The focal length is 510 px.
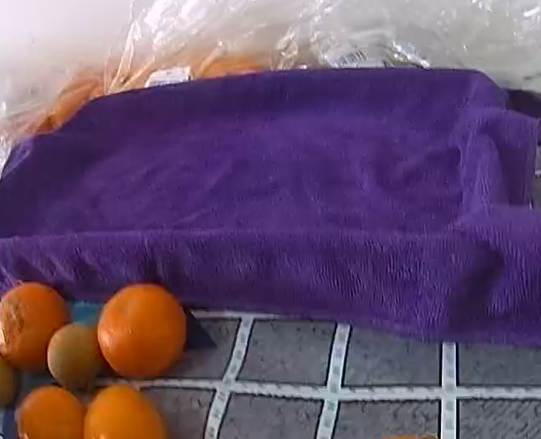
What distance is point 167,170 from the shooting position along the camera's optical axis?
35.4 cm

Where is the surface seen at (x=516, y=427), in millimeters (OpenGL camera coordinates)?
(81, -68, -145)

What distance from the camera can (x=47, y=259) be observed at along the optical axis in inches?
9.95

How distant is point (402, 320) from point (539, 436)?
7.1 centimetres

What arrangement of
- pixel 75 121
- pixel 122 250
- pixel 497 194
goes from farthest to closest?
pixel 75 121 > pixel 122 250 > pixel 497 194

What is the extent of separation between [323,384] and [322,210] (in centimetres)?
10.9

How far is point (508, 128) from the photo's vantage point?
9.49 inches

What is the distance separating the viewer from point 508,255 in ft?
0.556

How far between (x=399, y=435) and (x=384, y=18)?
0.363 metres

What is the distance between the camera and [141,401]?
171 millimetres

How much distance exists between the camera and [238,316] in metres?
0.224

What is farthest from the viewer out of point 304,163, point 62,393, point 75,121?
point 75,121

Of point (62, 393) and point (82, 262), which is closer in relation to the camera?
point (62, 393)

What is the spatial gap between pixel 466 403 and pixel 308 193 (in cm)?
15.7

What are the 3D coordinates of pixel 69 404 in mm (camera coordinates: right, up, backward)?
(-82, -65, -179)

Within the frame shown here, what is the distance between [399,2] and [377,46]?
0.062m

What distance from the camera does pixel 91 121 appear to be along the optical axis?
0.422m

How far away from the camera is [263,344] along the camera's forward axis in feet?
0.681

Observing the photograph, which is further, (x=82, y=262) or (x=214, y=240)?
(x=82, y=262)

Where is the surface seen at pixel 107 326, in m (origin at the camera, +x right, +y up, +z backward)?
(-0.069, -0.040, -0.204)

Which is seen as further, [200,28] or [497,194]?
[200,28]

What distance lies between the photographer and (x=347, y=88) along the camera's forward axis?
1.204 feet

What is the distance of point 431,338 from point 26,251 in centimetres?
21.2
